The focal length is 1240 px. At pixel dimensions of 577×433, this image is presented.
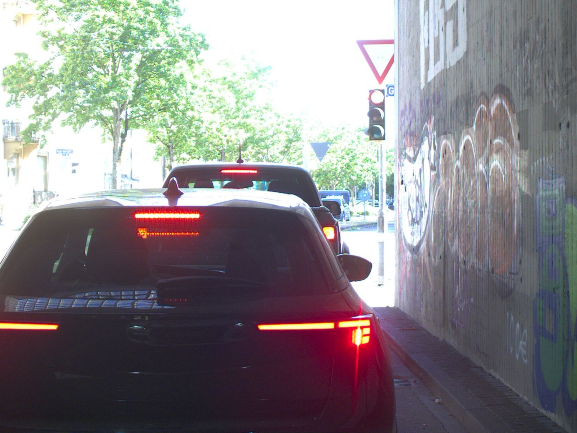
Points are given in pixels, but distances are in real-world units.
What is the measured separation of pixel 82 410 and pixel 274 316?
74 centimetres

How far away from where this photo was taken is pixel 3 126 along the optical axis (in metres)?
60.6

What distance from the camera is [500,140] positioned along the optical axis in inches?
380

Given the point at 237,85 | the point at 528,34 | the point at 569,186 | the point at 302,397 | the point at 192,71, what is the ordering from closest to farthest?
the point at 302,397
the point at 569,186
the point at 528,34
the point at 192,71
the point at 237,85

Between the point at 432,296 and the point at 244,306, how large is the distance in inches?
363

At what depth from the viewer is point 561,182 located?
767 cm

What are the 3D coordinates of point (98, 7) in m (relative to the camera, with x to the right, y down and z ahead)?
(-8.32, -9.11, 54.11)

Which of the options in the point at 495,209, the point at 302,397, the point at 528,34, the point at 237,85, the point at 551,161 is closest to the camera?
the point at 302,397

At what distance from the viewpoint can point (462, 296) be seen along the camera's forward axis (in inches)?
451

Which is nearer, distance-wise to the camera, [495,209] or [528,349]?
[528,349]

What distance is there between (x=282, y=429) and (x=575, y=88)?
3781 millimetres

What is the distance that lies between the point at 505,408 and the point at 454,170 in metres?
3.95

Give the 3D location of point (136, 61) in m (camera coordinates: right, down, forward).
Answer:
(-6.65, -6.70, 53.91)

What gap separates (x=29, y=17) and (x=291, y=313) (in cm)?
6144

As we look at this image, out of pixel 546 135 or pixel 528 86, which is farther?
pixel 528 86

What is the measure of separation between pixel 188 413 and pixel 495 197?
19.6 ft

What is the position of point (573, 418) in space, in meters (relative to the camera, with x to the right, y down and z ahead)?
(1.71, 1.20, 7.42)

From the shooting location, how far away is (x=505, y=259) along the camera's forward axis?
948 cm

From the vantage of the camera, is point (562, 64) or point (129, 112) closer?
point (562, 64)

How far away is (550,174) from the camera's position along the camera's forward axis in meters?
7.96

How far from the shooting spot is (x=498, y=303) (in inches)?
383

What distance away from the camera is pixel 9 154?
6110cm

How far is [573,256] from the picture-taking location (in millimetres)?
7372
